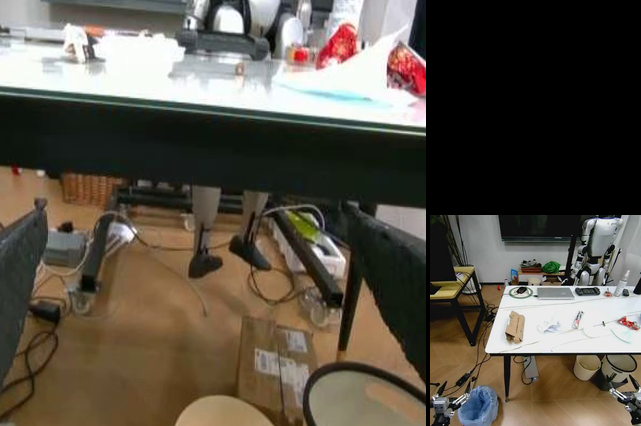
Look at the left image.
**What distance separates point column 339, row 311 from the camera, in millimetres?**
It's 1499 millimetres away.

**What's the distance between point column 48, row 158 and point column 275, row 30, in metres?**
About 1.067 metres.

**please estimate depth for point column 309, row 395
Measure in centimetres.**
About 58.8 centimetres.

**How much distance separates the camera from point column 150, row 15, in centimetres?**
I'd estimate 238.5 centimetres.

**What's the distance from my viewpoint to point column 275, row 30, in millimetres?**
Close to 1176 millimetres.

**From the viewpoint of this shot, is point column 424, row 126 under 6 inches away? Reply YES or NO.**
NO

